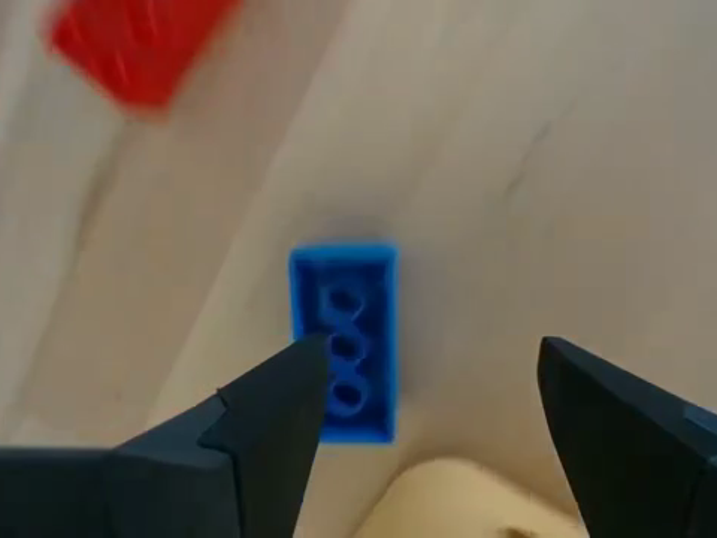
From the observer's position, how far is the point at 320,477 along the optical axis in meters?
0.19

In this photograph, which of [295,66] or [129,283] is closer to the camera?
[295,66]

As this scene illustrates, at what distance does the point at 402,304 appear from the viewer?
0.17 m

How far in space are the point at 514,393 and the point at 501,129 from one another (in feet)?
0.31

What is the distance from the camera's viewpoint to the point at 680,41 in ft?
0.47

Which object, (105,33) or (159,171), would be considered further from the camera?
(159,171)

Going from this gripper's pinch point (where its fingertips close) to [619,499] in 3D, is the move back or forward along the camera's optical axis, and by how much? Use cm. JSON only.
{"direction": "back", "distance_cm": 3.7}

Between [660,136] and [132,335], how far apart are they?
0.647 feet

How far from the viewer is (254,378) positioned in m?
0.08

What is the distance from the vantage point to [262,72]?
0.16m

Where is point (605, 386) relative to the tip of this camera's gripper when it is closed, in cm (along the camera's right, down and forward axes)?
(2.2, -0.1, -3.3)

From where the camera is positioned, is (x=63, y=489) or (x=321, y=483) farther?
(x=321, y=483)

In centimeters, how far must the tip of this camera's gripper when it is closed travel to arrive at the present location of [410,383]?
7.3

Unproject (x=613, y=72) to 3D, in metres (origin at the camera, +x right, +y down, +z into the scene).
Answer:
(0.082, -0.063, 0.149)

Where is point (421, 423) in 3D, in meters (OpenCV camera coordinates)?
(0.024, 0.058, 0.181)

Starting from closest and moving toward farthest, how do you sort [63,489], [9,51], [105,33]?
[63,489]
[105,33]
[9,51]

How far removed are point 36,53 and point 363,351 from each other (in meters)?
0.14

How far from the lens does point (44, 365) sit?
0.19m

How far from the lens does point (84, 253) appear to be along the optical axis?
17.8cm

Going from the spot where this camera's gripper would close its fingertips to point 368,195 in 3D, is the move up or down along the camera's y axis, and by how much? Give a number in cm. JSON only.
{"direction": "up", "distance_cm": 4.5}

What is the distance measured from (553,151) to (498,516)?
0.386ft

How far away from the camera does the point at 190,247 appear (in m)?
0.17

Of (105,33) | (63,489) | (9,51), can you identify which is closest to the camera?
(63,489)

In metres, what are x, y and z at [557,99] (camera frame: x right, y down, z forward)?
(0.065, -0.055, 0.152)

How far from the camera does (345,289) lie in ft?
0.50

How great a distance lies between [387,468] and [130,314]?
0.368ft
